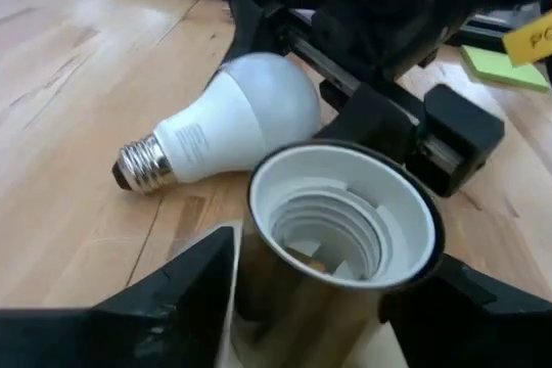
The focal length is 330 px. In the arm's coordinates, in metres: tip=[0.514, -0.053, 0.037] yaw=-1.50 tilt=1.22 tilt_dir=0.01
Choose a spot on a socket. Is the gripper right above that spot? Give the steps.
Socket: at (337, 230)
Spot straight below the gripper: (304, 244)
Error right in the image ≈ 0.005 m
Error up in the image ≈ -0.007 m (measured in the arm's xy plane; from this camera angle, the point appears above the landing spot)
Image right, in the arm's axes = (cos(yaw), sin(yaw)) = (cos(-1.50), sin(-1.50)) = (0.071, -0.997)
Image up, in the arm's axes = (-sin(yaw), cos(yaw)) = (0.997, 0.071)
Move = error right × image right + error up × image up = 0.005 × (0.071, -0.997) + (-0.007) × (0.997, 0.071) = (-0.007, -0.005) m
New position = tip + move = (0.514, -0.053) + (-0.007, -0.005) = (0.507, -0.058) m
Length of the move = √((-0.007)² + (-0.005)²) = 0.009 m
Lined up (within 0.02 m)? 0.009 < 0.02, so yes
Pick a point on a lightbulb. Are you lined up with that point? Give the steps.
Lightbulb: at (235, 112)
Spot straight below the gripper: (304, 244)
Error right in the image ≈ -0.029 m
Error up in the image ≈ 0.070 m
Image right, in the arm's axes = (cos(yaw), sin(yaw)) = (cos(-1.50), sin(-1.50)) = (0.071, -0.997)
Image up, in the arm's axes = (-sin(yaw), cos(yaw)) = (0.997, 0.071)
Move = error right × image right + error up × image up = -0.029 × (0.071, -0.997) + 0.070 × (0.997, 0.071) = (0.068, 0.034) m
New position = tip + move = (0.514, -0.053) + (0.068, 0.034) = (0.582, -0.019) m
Length of the move = √(0.068² + 0.034²) = 0.076 m
Lined up (within 0.02 m)? 0.076 ≥ 0.02, so no
